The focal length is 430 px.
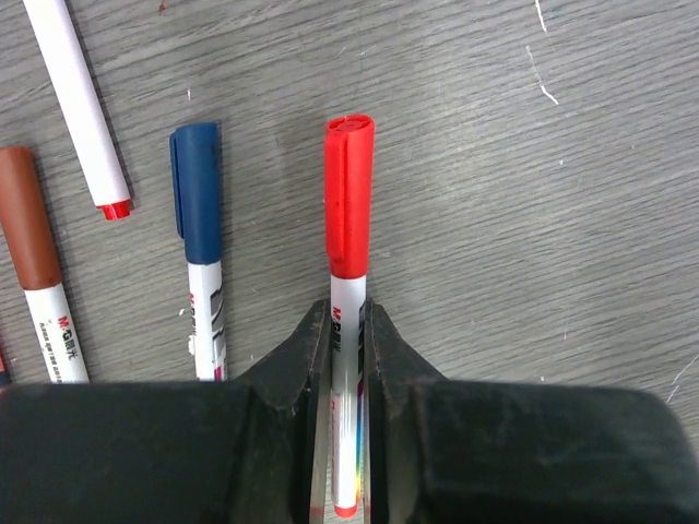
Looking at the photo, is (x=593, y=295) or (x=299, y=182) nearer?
(x=299, y=182)

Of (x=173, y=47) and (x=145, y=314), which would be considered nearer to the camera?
(x=173, y=47)

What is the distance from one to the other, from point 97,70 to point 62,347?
0.283 feet

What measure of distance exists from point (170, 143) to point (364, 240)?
6.4 cm

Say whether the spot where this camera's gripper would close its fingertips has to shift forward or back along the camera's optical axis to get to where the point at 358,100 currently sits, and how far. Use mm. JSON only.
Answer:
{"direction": "back", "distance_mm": 20}

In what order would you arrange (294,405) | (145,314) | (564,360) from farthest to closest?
1. (564,360)
2. (145,314)
3. (294,405)

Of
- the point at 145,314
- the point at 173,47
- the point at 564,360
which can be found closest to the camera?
the point at 173,47

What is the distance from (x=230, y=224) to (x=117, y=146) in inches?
1.57

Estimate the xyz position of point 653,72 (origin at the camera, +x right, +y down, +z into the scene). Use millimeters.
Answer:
(96, -61, 134)

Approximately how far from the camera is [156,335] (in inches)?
5.85

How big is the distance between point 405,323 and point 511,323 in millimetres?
40

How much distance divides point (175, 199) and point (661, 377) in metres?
0.198

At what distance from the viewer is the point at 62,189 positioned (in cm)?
13.0

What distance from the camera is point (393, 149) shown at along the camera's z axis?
135 mm

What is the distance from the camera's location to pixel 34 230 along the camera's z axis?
0.125 metres

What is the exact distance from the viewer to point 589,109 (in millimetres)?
136

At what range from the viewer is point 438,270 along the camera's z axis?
0.492 ft

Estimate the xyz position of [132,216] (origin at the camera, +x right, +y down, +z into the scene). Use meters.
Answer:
(-0.069, -0.015, 0.134)

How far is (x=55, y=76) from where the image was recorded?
0.373 ft

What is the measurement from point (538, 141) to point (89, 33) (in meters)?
0.137

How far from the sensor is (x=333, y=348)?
127mm

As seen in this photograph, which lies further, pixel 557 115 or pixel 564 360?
pixel 564 360

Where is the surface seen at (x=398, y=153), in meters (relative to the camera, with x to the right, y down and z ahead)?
(0.015, -0.035, 0.135)

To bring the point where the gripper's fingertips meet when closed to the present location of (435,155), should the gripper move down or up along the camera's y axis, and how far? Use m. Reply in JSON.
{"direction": "up", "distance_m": 0.051}

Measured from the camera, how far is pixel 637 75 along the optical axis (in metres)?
0.134

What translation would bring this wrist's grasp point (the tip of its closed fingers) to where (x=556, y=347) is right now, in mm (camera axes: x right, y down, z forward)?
(82, 16, 15)

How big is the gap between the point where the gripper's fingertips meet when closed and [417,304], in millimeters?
27
